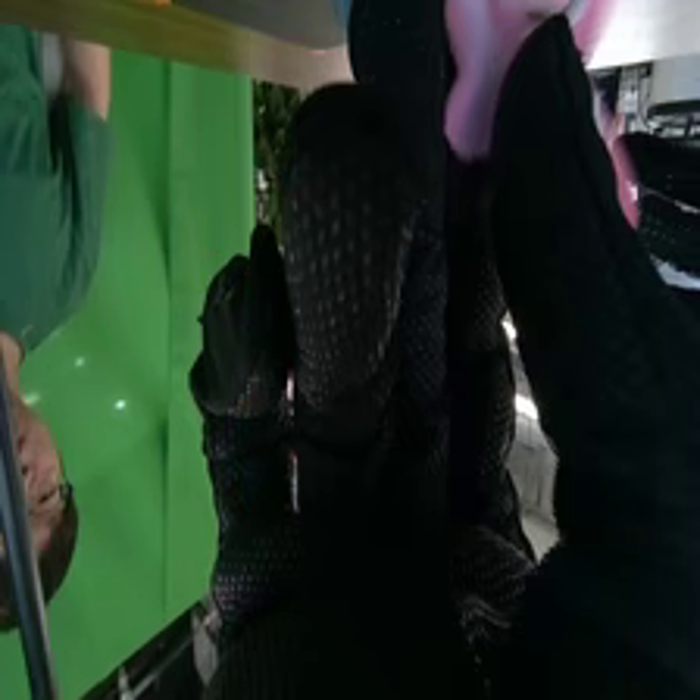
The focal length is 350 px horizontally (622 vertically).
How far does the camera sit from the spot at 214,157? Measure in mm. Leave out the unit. 1049
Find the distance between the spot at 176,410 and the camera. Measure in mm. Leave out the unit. 1061
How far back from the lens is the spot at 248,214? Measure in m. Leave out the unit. 1.134
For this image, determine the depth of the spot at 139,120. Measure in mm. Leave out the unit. 919
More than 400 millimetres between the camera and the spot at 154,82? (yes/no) yes
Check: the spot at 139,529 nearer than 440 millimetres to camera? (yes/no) no
